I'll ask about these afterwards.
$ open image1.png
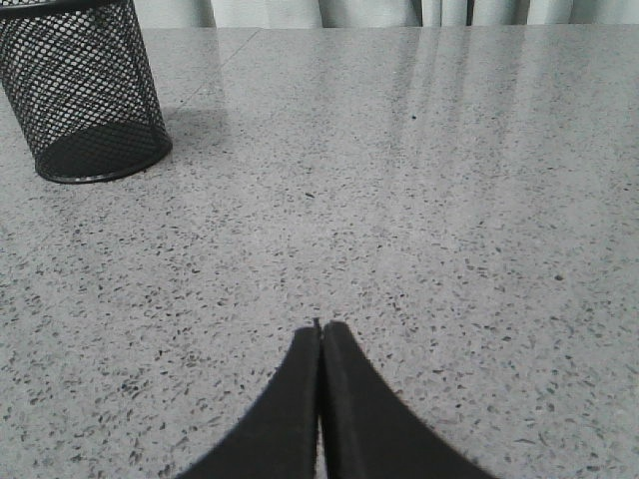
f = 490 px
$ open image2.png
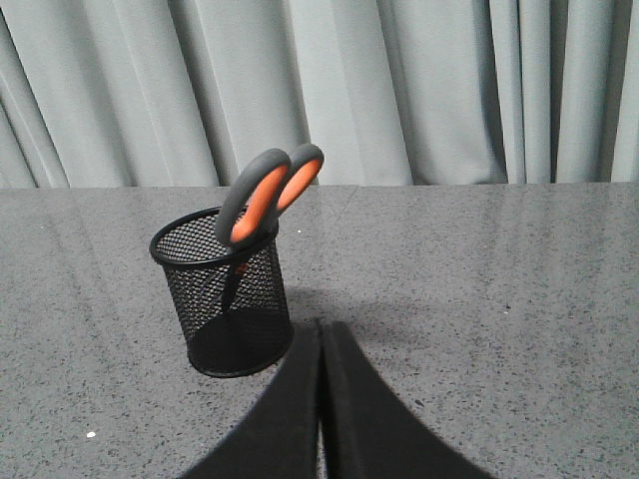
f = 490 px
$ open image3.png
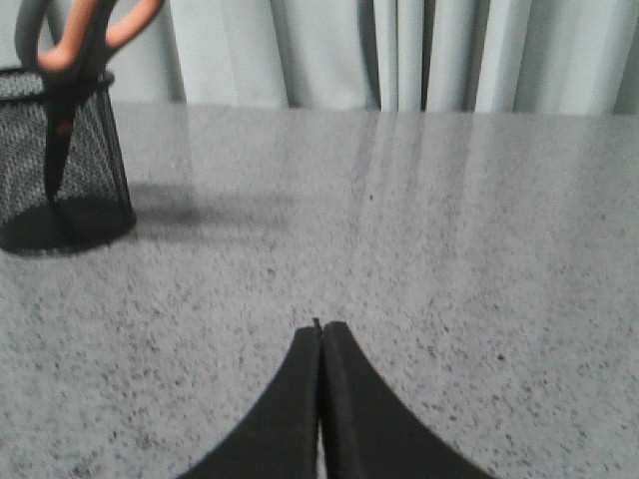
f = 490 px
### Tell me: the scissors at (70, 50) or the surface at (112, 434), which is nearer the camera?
surface at (112, 434)

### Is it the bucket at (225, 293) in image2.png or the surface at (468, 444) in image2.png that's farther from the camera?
bucket at (225, 293) in image2.png

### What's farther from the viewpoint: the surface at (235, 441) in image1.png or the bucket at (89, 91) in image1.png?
bucket at (89, 91) in image1.png

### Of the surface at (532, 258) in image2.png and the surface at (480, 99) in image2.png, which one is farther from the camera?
surface at (480, 99) in image2.png

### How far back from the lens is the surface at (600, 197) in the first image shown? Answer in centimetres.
24.8

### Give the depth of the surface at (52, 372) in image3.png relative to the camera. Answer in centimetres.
20.7

